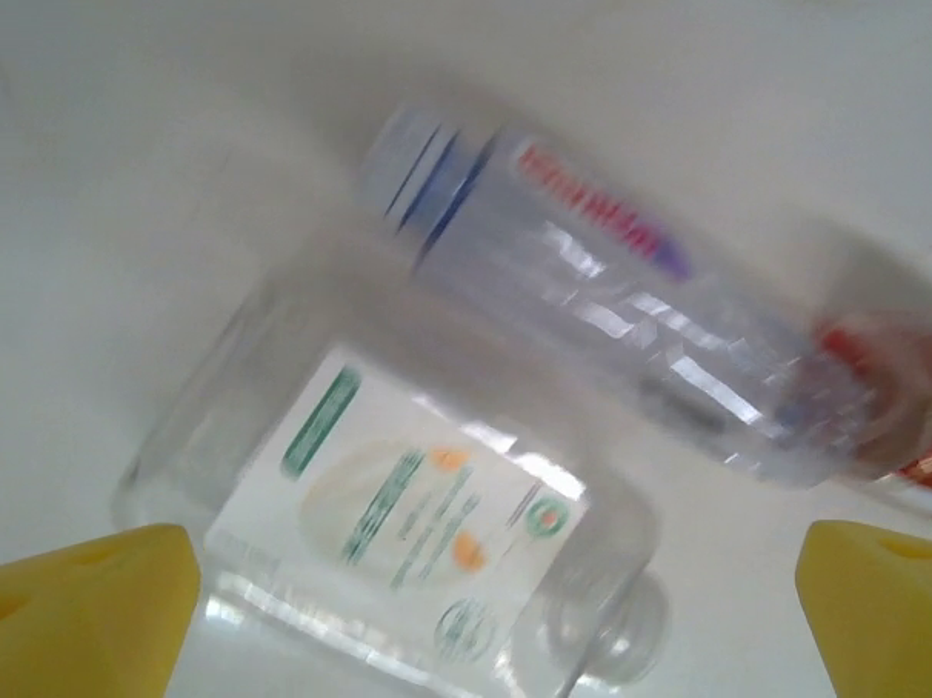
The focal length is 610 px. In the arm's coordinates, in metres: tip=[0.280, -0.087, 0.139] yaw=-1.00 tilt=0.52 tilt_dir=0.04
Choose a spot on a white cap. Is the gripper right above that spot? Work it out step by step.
White cap: pixel (402, 159)
Where the gripper would land: (423, 458)
Error right in the image ≈ -0.004 m
Error up in the image ≈ 0.081 m
Image right, in the arm's axes = (cos(yaw), sin(yaw)) = (cos(-1.00), sin(-1.00)) = (0.540, -0.841)
Image up, in the arm's axes = (-sin(yaw), cos(yaw)) = (0.841, 0.540)
Move = error right × image right + error up × image up = -0.004 × (0.540, -0.841) + 0.081 × (0.841, 0.540) = (0.066, 0.047) m
Target = tip + move = (0.280, -0.087) + (0.066, 0.047) = (0.346, -0.040) m
Length of the move = √(0.066² + 0.047²) = 0.081 m
Lined up (within 0.02 m)? 0.081 ≥ 0.02, so no
